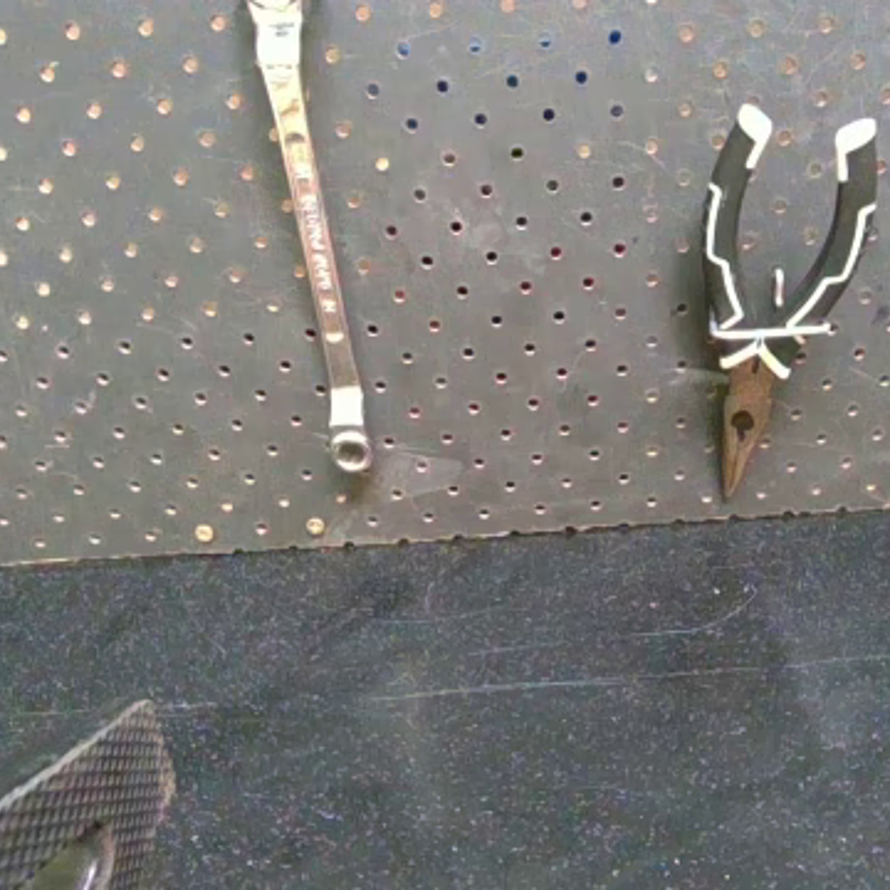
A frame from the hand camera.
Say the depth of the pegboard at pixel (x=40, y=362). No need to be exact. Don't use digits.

thirty-four centimetres

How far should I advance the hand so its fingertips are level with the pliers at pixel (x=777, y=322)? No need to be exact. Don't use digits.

twenty-five centimetres

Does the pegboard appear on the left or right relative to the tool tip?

left

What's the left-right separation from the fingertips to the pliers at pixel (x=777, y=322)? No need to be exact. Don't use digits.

right eight centimetres

